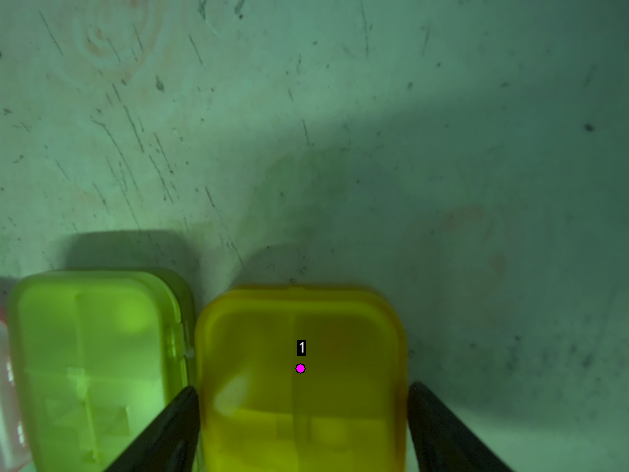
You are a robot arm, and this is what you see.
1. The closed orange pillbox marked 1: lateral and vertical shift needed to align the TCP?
right: 0.001 m, up: 0.017 m
